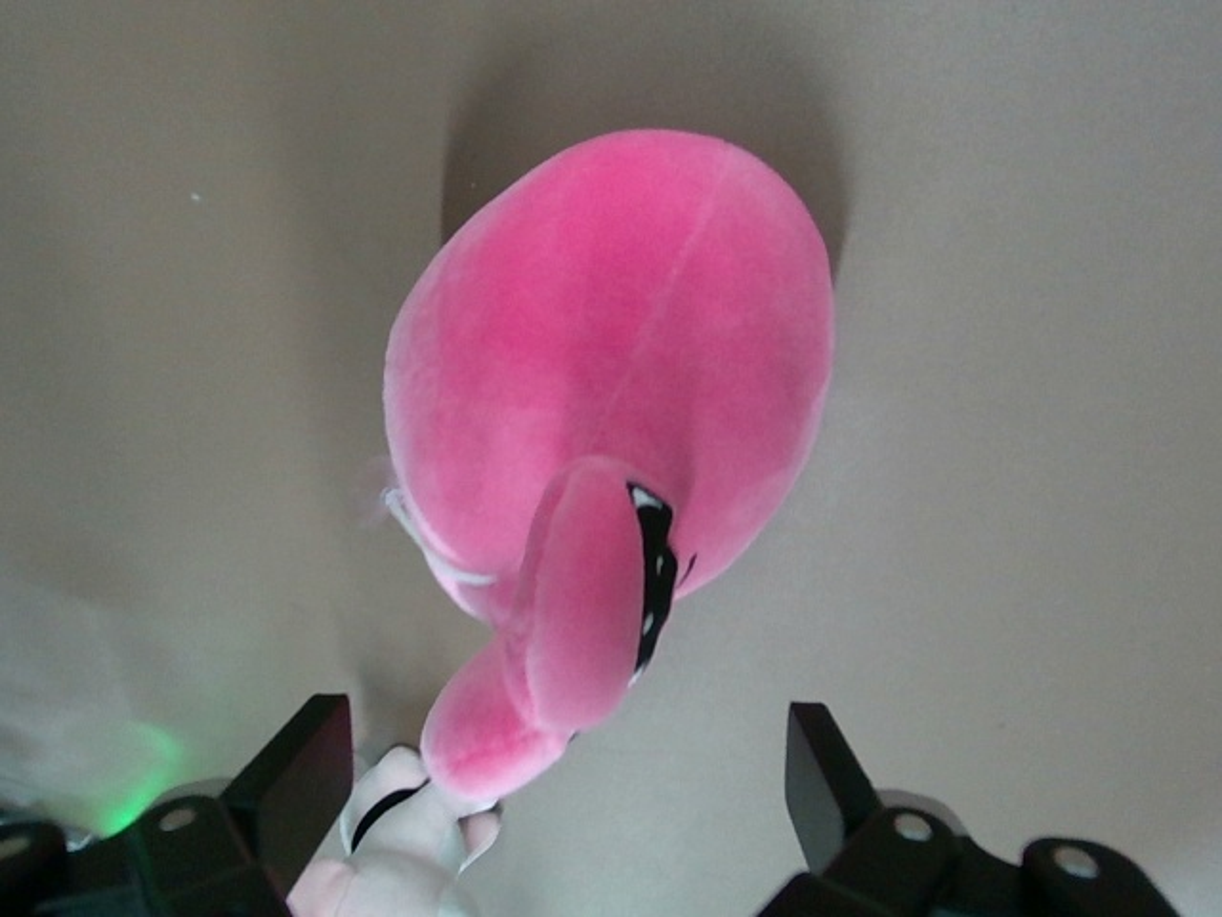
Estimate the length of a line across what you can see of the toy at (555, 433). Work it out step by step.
True size ≈ 12.8 cm
Edges: (403, 308), (721, 570)
Size in pixels = sqrt((721 - 403)^2 + (570 - 308)^2) = 412 px
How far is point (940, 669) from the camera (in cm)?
37.6
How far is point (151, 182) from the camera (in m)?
0.334
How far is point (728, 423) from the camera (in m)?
0.203
